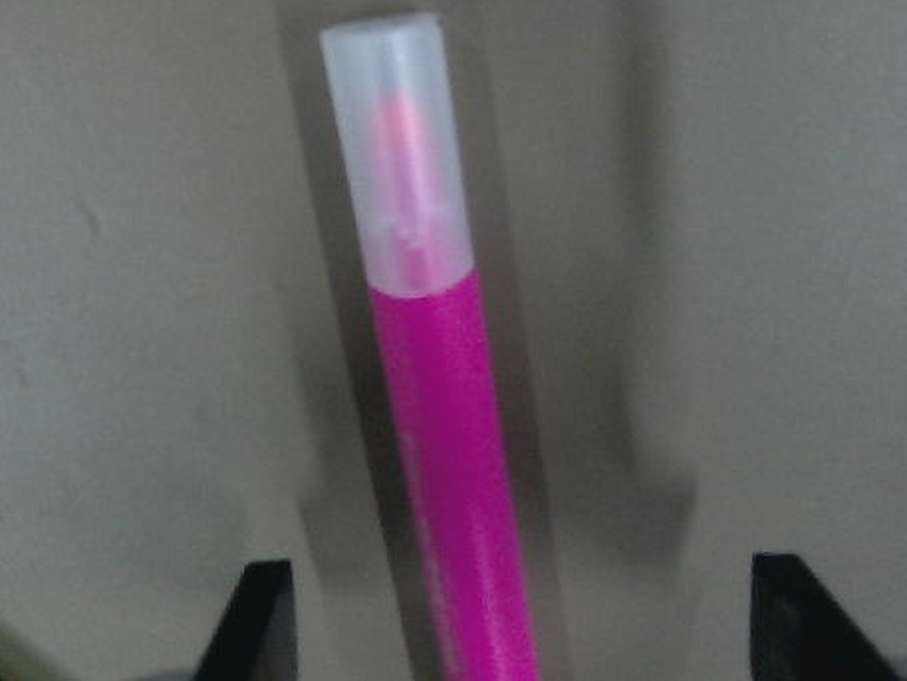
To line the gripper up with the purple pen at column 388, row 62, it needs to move 0.8 in to the left.
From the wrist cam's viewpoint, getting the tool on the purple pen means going up.
